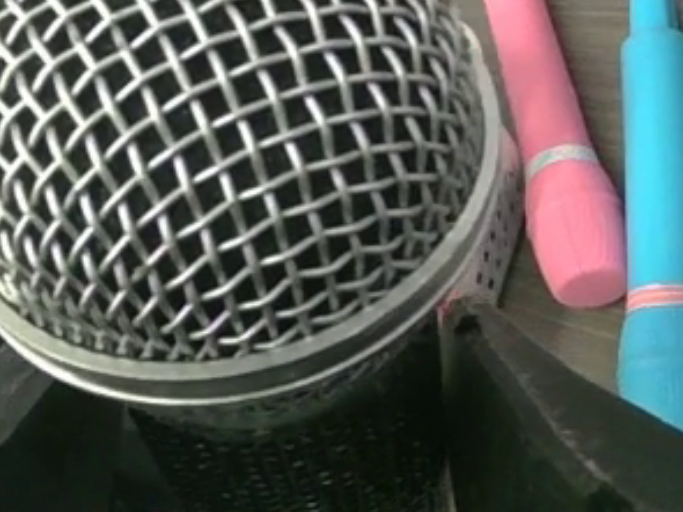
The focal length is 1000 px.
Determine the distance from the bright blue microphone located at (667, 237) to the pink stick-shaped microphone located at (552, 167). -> 0.070 metres.
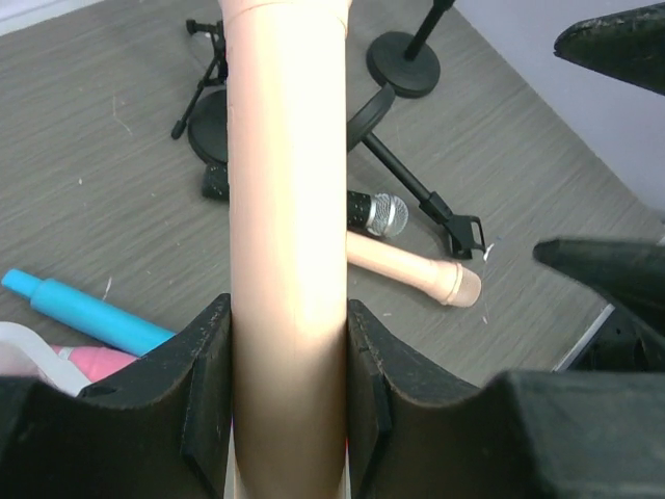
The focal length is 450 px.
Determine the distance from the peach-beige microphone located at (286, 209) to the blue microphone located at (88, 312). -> 0.348 metres.
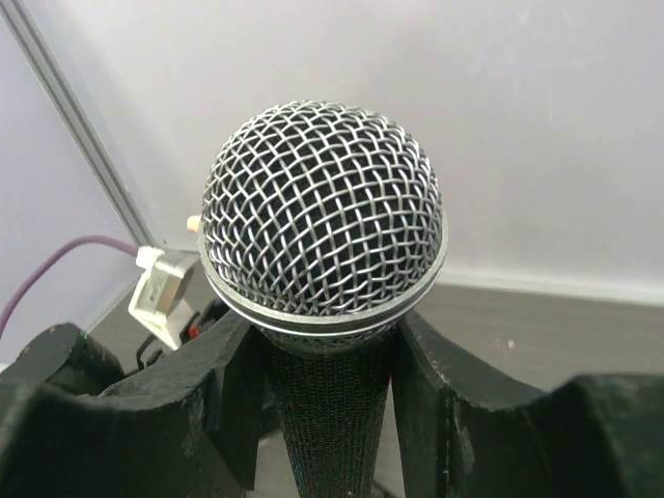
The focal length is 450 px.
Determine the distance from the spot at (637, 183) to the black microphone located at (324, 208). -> 0.610 metres.
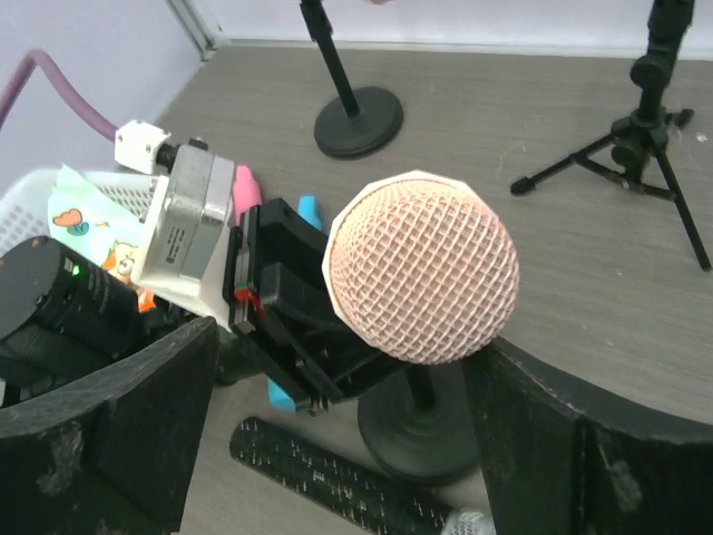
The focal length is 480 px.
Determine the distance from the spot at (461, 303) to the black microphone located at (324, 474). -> 0.296 metres.
